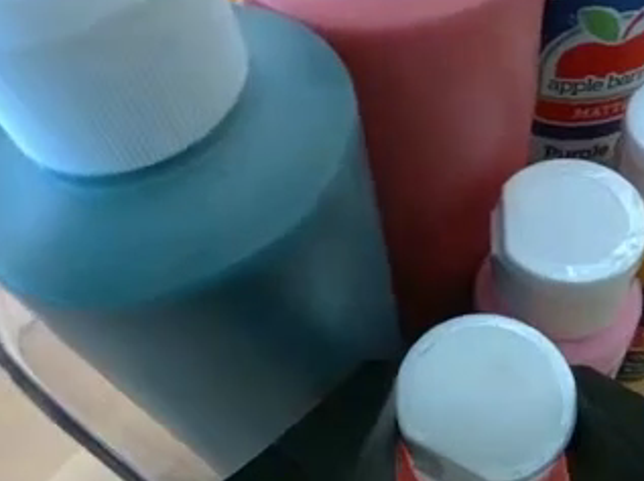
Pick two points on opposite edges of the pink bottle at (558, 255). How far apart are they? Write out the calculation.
Real size ≈ 2.4 cm
Opposite edges: (491, 236), (632, 278)
Size in pixels = sqrt((632 - 491)^2 + (278 - 236)^2) = 147 px
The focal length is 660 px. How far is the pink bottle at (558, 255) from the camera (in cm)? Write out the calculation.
Depth = focal length * real size / size in pixels = 660 * 2.4 / 147 = 10.8 cm
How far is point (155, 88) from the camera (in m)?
0.061
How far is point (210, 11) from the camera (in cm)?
6.2
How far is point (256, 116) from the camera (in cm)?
7.1
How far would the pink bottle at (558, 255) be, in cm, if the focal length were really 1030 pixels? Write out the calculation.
Depth = focal length * real size / size in pixels = 1030 * 2.4 / 147 = 16.8 cm
